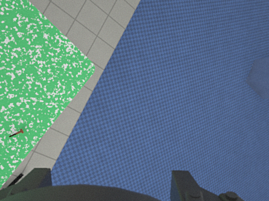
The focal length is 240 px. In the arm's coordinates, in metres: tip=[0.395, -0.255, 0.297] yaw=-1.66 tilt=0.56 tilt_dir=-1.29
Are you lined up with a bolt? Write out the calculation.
Bolt: at (17, 133)
Where the gripper would land: (33, 123)
Offset right in the picture ≈ -0.024 m
Offset up in the picture ≈ -0.012 m
Picture right, in the arm's axes = (cos(yaw), sin(yaw)) = (cos(-1.66), sin(-1.66)) = (-0.089, -0.996)
Picture up, in the arm's axes = (-sin(yaw), cos(yaw)) = (0.996, -0.089)
Move = offset right · picture right + offset up · picture up = -0.024 · (-0.089, -0.996) + (-0.012) · (0.996, -0.089) = (-0.010, 0.025) m
New position = tip + move = (0.395, -0.255) + (-0.010, 0.025) = (0.385, -0.230) m
Length of the move = √((-0.010)² + 0.025²) = 0.027 m
Lined up (within 0.02 m)? 0.027 ≥ 0.02, so no
